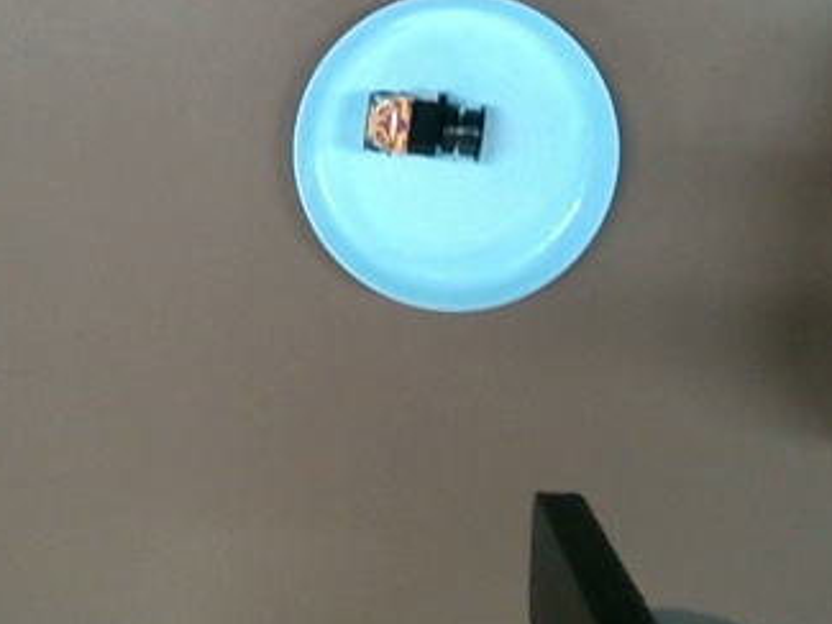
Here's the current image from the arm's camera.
Distance from the jaw tips to the light blue plate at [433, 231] along the approach axis?
0.430 m
Is the tool tip left of the light blue plate? True or false?
True
